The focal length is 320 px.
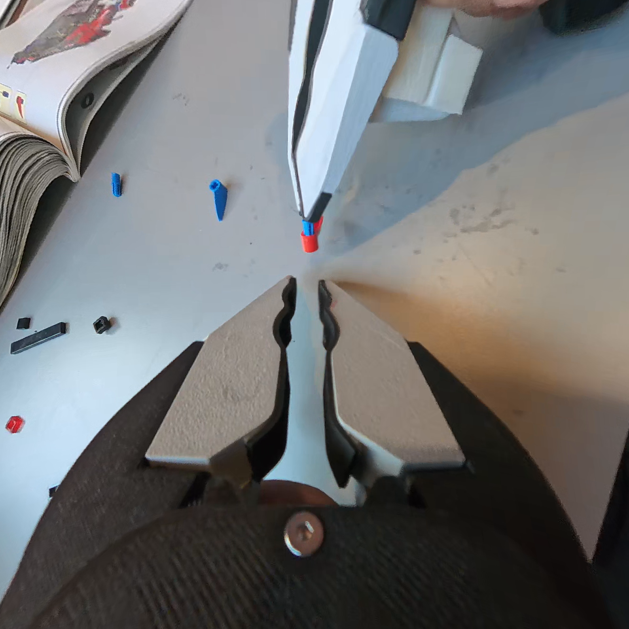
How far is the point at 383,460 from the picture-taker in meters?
0.07

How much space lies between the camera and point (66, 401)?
193 millimetres

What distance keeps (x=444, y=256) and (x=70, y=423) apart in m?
0.23

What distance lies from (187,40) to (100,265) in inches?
7.15

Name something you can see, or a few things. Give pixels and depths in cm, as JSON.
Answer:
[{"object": "pale grey worktop", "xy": [158, 260], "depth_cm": 19.6}, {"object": "short red plastic bush", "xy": [309, 240], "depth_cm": 14.6}, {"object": "long flat black plastic bar", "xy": [38, 338], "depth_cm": 20.9}, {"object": "small black square stud", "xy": [101, 324], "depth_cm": 19.5}, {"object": "open thick paper instruction booklet", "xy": [51, 67], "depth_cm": 23.1}, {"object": "small red plastic stud", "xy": [14, 423], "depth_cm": 19.8}]

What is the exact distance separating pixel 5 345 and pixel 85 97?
19.1cm

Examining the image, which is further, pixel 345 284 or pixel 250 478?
pixel 345 284

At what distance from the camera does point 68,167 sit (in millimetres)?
231

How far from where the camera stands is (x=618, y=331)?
4.60 inches

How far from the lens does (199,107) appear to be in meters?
0.21

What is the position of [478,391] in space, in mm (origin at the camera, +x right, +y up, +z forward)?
(64, -30, 127)

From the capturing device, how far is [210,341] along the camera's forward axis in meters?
0.09

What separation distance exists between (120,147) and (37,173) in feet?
0.19

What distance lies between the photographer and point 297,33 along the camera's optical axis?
0.12 metres

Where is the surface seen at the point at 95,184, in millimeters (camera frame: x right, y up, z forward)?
(-163, 97, 232)

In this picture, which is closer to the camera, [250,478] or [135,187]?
[250,478]

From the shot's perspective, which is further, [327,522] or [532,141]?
[532,141]

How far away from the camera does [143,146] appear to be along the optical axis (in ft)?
0.74
